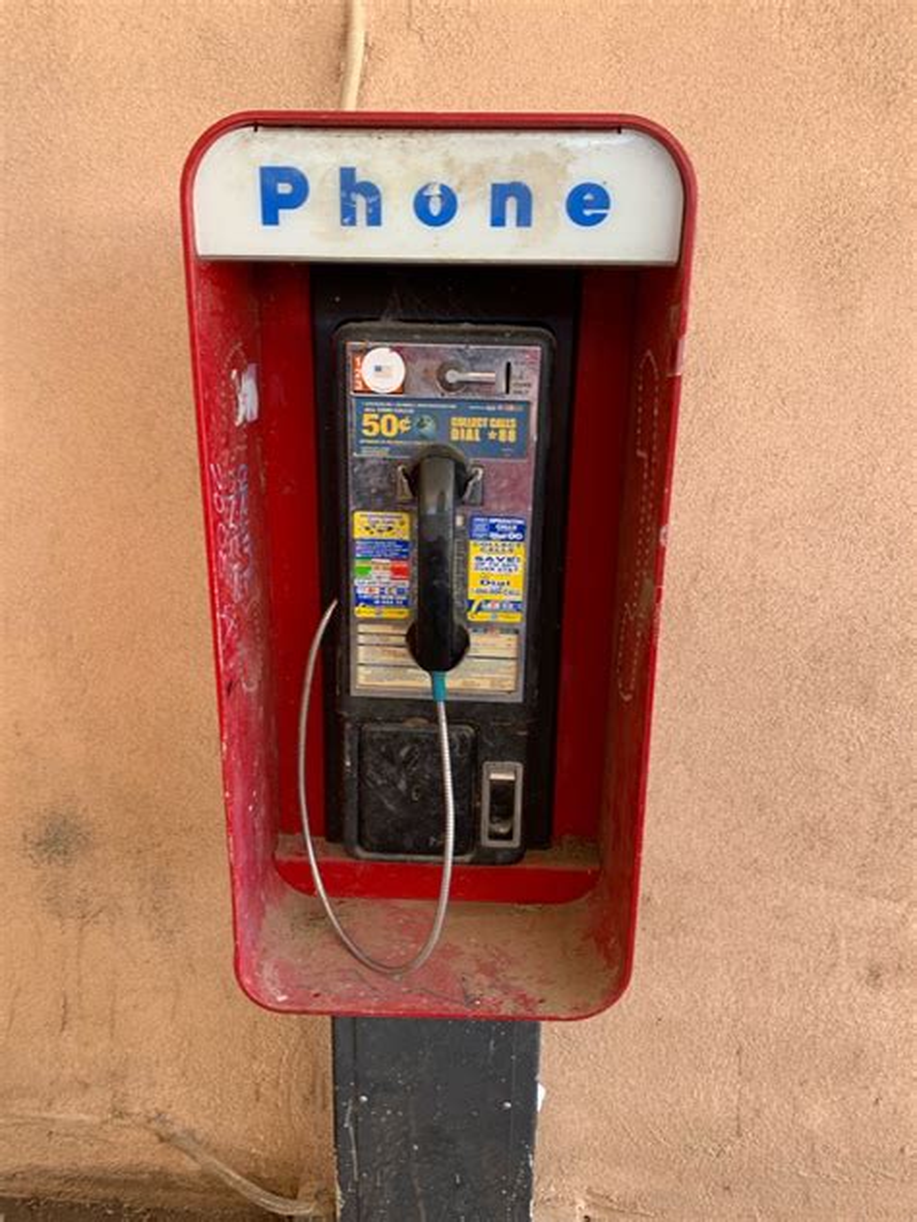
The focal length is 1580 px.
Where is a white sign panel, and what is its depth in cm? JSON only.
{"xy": [438, 198], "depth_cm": 132.6}
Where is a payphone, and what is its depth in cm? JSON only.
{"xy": [432, 548], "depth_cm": 140.6}
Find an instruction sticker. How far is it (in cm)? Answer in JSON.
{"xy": [440, 426], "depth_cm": 143.9}
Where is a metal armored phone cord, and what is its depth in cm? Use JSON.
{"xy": [445, 820], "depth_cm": 156.5}
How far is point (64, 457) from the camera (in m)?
1.780
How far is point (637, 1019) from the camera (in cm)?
194.7
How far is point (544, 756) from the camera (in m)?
1.583
